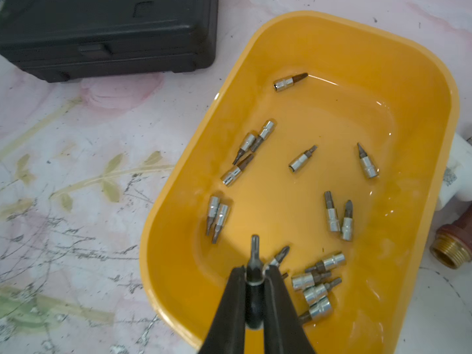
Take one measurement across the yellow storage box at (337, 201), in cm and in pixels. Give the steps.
Physical size ≈ 16.6 cm
Endpoints: (180, 158), (429, 226)
Apparent size = √((429 - 180)² + (226 - 158)²) = 258 px
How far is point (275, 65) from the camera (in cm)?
23.0
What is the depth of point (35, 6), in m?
0.233
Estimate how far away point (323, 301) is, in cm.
17.4
